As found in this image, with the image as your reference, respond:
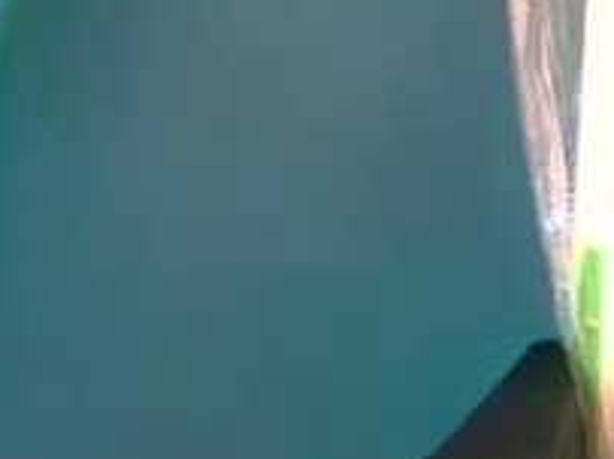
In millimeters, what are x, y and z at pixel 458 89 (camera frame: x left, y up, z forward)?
(-22, 20, 142)

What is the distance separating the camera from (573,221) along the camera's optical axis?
93 mm

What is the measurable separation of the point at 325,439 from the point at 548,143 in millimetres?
65

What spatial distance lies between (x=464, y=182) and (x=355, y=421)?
0.124 feet

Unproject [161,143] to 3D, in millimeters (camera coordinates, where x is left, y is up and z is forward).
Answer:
(19, 12, 144)

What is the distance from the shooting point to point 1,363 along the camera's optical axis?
14.5 centimetres

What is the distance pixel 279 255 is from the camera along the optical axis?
0.143m

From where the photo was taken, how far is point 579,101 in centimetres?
9.2

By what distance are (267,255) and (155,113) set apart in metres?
0.025

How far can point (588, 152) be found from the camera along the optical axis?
0.090 m

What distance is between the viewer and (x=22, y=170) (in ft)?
0.475

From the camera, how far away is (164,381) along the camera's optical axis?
14.4 cm

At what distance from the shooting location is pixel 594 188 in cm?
9.1

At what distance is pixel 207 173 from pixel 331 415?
0.038 metres

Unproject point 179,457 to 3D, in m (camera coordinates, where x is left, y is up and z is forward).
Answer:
(0.017, -0.032, 0.145)

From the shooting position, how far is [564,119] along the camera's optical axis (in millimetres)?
94

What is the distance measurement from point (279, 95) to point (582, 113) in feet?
0.200

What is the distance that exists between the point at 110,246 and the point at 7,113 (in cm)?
2.2
